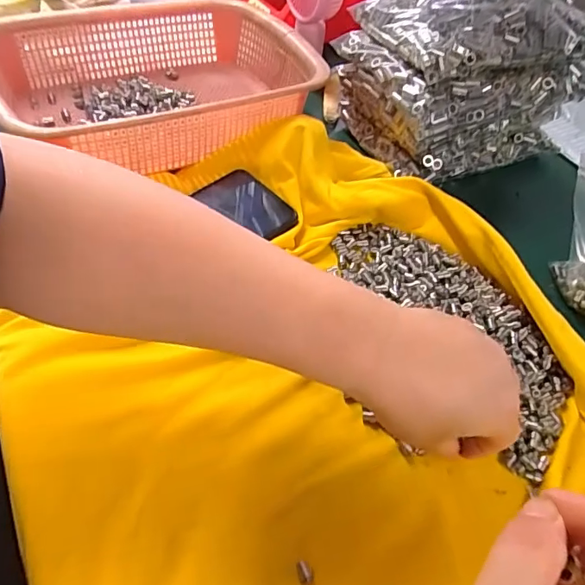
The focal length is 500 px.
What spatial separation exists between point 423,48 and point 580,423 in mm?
317

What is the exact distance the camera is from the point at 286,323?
220 millimetres

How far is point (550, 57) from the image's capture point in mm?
439

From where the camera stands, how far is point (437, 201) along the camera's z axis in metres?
0.427

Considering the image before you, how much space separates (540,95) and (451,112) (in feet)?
0.344

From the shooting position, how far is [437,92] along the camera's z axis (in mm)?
414

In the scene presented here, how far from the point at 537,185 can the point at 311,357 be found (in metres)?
0.450

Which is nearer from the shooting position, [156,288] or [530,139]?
[156,288]

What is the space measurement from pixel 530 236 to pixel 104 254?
0.499 meters

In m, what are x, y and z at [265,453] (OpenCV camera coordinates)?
(-0.016, 0.095, 0.296)

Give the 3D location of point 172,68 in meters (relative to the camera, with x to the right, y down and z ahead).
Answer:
(-0.139, -0.259, 0.575)

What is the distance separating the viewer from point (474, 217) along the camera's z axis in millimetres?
409

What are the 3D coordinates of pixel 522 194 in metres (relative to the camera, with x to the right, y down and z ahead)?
(0.262, -0.111, 0.550)

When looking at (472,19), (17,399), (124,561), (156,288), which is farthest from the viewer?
(472,19)

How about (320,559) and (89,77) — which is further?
(89,77)

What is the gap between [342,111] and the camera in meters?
0.540

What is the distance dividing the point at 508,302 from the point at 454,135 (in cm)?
16.9

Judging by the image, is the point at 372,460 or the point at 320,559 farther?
the point at 372,460

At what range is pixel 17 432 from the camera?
0.965ft

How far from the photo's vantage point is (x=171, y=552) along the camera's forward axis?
0.838 feet

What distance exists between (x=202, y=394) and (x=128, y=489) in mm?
69

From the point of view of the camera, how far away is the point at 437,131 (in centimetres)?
41.7

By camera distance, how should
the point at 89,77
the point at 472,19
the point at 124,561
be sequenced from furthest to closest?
the point at 89,77 > the point at 472,19 > the point at 124,561
